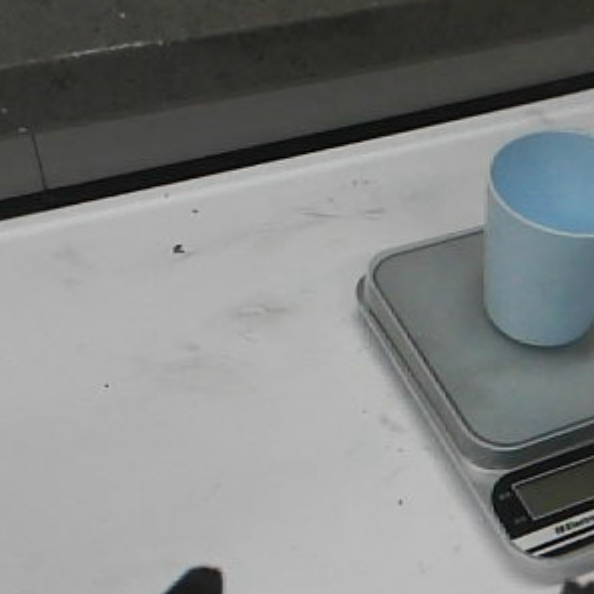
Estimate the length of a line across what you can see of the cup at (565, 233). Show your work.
Real size ≈ 10.0 cm
Edge pixels: (554, 345), (575, 133)
Size in pixels = sqrt((575 - 554)^2 + (345 - 133)^2) = 213 px
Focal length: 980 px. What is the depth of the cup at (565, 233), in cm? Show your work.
Distance = focal length * real size / size in pixels = 980 * 10.0 / 213 = 46.0 cm
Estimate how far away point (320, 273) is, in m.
0.57
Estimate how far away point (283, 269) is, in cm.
56.8
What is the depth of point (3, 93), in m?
0.52
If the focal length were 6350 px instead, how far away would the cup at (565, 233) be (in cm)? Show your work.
Distance = focal length * real size / size in pixels = 6350 * 10.0 / 213 = 298.1 cm
